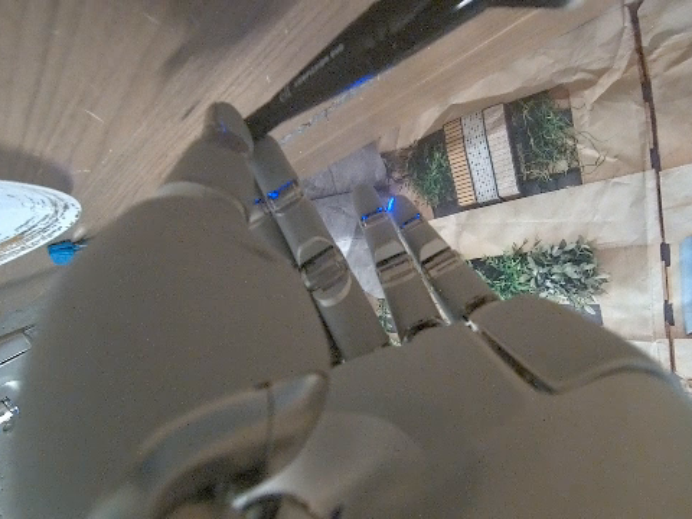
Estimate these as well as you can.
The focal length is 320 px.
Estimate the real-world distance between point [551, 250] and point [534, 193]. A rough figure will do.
Roughly 8 centimeters.
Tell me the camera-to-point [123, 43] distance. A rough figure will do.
Maybe 12 centimeters.
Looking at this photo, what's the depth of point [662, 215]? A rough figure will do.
That's 36 centimeters.
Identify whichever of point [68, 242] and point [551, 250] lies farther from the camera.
Farther: point [551, 250]
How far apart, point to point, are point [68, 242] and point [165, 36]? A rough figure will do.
Straight line: 33 centimeters.
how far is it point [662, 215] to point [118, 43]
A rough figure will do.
Approximately 52 centimeters.
